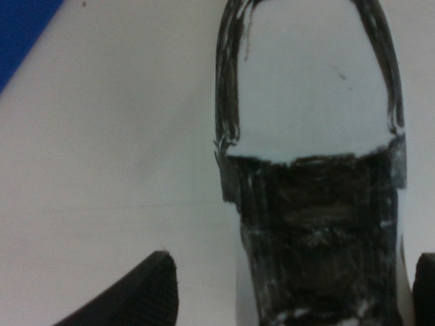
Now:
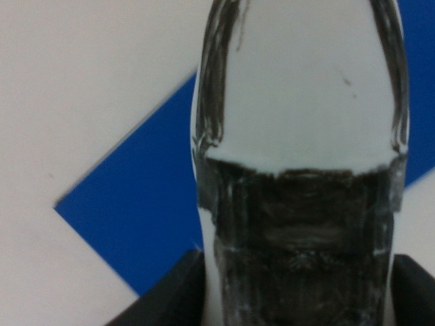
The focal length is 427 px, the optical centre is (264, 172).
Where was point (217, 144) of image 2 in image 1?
moved
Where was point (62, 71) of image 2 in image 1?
out of view
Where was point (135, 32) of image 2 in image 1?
out of view
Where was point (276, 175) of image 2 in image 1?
moved
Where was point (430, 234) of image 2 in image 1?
[38, 197]
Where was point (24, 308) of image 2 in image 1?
out of view
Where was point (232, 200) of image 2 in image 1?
moved
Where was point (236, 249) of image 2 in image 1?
moved
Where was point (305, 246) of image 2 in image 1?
moved
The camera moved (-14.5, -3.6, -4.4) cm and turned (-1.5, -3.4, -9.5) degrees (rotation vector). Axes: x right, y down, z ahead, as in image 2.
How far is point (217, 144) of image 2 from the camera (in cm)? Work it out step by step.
In image 1: it moved, so can't triangulate
Estimated depth ≈ 8.8 cm
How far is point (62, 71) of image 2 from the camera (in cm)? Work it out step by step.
In image 1: out of view, so can't triangulate
Estimated depth ≈ 20.0 cm
